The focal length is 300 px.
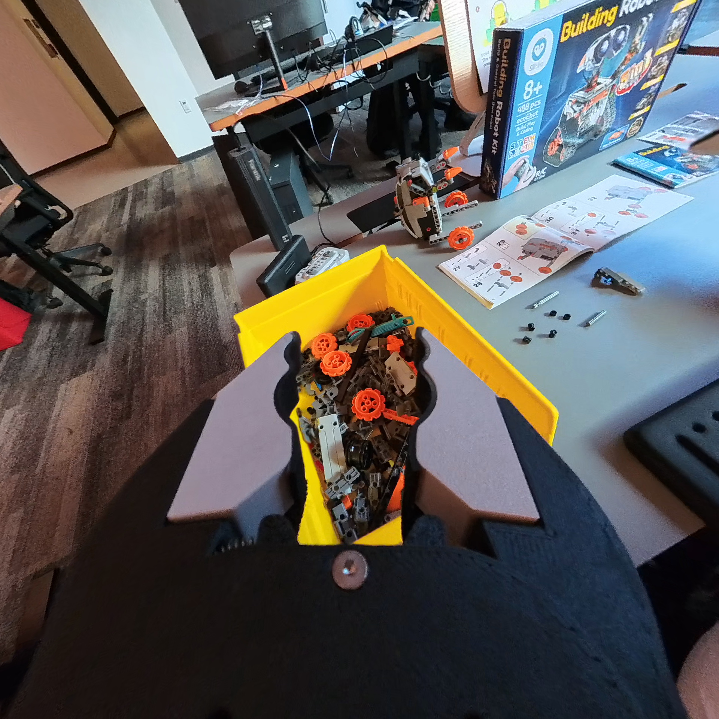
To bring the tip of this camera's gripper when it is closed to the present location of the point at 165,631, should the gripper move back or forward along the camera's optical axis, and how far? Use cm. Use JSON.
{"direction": "back", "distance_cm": 10.9}

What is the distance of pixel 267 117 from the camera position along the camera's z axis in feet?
4.57

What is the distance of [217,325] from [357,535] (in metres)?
1.66

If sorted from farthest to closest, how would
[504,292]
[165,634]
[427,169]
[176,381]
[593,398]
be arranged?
[176,381] > [427,169] > [504,292] > [593,398] > [165,634]

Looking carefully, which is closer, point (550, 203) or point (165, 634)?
point (165, 634)

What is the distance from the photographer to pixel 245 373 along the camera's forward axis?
10.3 centimetres

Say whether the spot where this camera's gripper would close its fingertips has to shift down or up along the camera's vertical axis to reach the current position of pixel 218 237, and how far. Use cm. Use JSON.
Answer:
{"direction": "up", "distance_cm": 93.4}

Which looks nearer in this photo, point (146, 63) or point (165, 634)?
point (165, 634)

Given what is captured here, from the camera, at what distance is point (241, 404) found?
0.09 metres

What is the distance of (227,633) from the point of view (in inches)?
1.71

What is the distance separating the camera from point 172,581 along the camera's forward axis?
0.05 m

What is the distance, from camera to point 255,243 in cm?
68.0

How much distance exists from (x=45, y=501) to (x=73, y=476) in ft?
0.41

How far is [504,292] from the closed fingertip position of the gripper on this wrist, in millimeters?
357

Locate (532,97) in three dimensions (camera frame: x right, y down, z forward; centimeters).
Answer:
(26.2, -39.7, 45.6)

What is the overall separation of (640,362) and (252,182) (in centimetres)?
62.1

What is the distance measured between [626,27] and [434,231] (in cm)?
37.6

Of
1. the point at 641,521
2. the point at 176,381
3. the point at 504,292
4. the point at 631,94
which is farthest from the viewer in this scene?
the point at 176,381

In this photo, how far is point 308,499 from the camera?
26.1 cm

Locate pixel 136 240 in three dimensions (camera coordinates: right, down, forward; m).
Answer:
(-1.958, -1.046, 2.654)

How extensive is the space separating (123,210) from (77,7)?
12.824 ft

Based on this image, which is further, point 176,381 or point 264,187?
point 176,381

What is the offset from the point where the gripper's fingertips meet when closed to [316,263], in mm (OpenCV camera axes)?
(-73, -151, 365)

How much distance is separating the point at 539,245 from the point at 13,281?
405.1 centimetres

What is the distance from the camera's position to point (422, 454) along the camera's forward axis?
7.5cm

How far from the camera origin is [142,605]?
4.8 cm

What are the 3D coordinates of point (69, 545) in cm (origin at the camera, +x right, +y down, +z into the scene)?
(-107.5, 69.0, 112.0)
